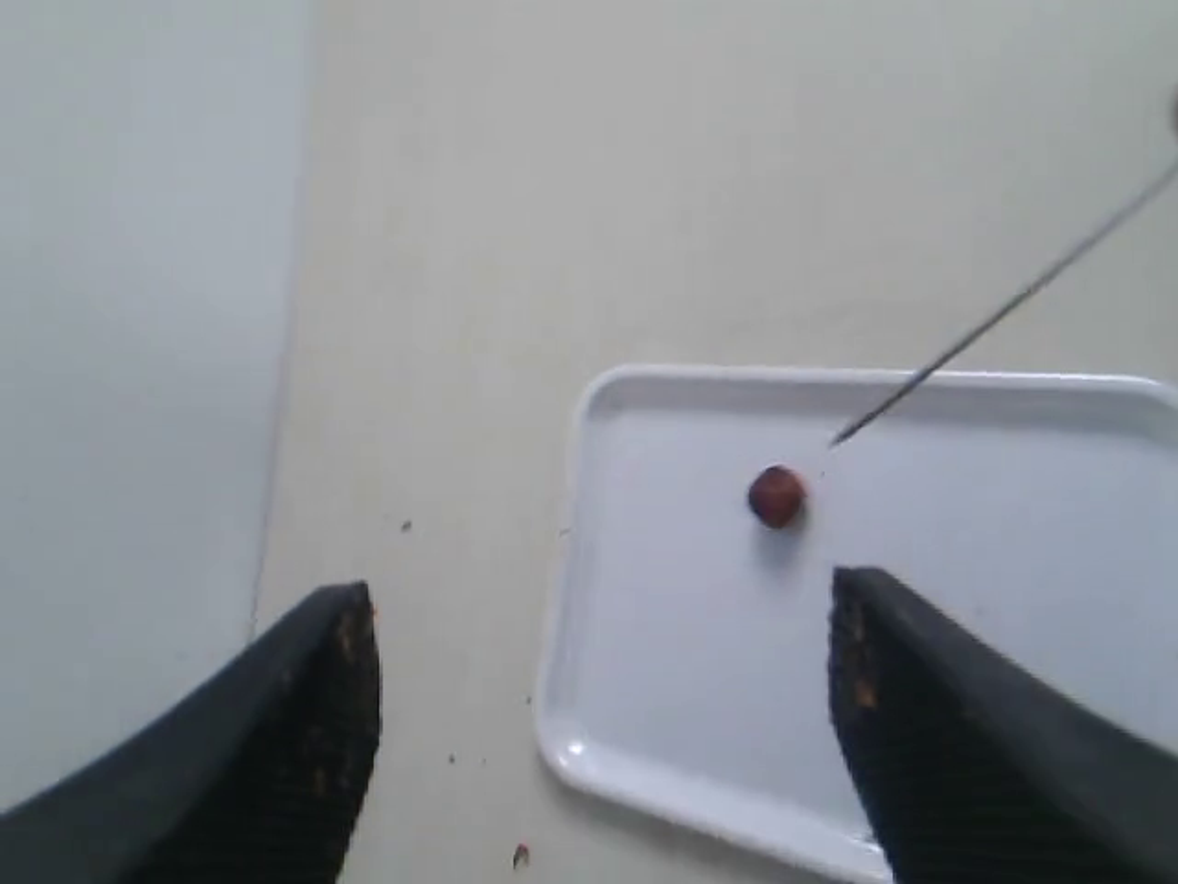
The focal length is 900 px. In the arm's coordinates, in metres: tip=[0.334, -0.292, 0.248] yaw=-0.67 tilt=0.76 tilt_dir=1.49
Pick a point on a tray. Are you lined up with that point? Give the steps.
Tray: at (1016, 496)
Where the gripper would land if it went straight down: (919, 640)
Error right in the image ≈ 0.040 m
Error up in the image ≈ 0.054 m
Image right, in the arm's axes = (cos(yaw), sin(yaw)) = (cos(-0.67), sin(-0.67)) = (0.784, -0.621)
Image up, in the arm's axes = (-sin(yaw), cos(yaw)) = (0.621, 0.784)
Move = error right · image right + error up · image up = 0.040 · (0.784, -0.621) + 0.054 · (0.621, 0.784) = (0.065, 0.017) m
Target = tip + move = (0.334, -0.292) + (0.065, 0.017) = (0.399, -0.275) m
Length of the move = √(0.065² + 0.017²) = 0.067 m
Lined up (within 0.02 m)? 0.067 ≥ 0.02, so no
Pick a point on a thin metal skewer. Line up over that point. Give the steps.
Thin metal skewer: at (1167, 175)
Where the gripper would land if it went straight down: (919, 640)
Error right in the image ≈ 0.103 m
Error up in the image ≈ 0.171 m
Image right, in the arm's axes = (cos(yaw), sin(yaw)) = (cos(-0.67), sin(-0.67)) = (0.784, -0.621)
Image up, in the arm's axes = (-sin(yaw), cos(yaw)) = (0.621, 0.784)
Move = error right · image right + error up · image up = 0.103 · (0.784, -0.621) + 0.171 · (0.621, 0.784) = (0.187, 0.070) m
Target = tip + move = (0.334, -0.292) + (0.187, 0.070) = (0.521, -0.222) m
Length of the move = √(0.187² + 0.070²) = 0.200 m
Lined up before moving (within 0.02 m)? 0.200 ≥ 0.02, so no
